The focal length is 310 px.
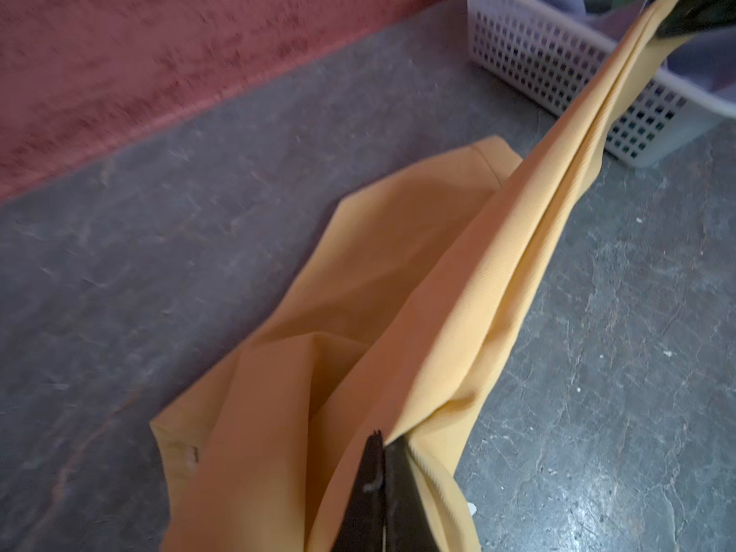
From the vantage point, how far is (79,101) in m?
0.338

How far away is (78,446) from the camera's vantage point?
0.771ft

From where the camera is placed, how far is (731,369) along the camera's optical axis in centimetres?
25.5

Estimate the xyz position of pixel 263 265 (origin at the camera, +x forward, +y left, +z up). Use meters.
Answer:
(0.299, 0.097, 0.009)

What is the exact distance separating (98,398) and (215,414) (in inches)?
3.85

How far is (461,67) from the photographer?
1.436 feet

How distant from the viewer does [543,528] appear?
21.0 centimetres

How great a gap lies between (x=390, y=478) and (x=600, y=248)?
34.0 centimetres

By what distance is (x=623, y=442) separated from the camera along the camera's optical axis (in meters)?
0.232

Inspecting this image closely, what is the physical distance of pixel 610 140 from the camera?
1.139 feet

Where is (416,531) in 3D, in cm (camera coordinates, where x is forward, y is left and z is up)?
(6.1, -1.0, -4.7)

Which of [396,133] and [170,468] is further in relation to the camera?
[396,133]

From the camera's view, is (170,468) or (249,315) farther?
(249,315)

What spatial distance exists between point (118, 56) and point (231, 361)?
0.324 metres

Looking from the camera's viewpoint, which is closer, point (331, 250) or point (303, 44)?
point (331, 250)

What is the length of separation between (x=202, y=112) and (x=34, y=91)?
0.465 ft

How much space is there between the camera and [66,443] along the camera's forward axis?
0.774 ft

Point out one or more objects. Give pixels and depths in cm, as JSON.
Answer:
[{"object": "mustard skirt", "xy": [375, 297], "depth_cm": 27.2}]
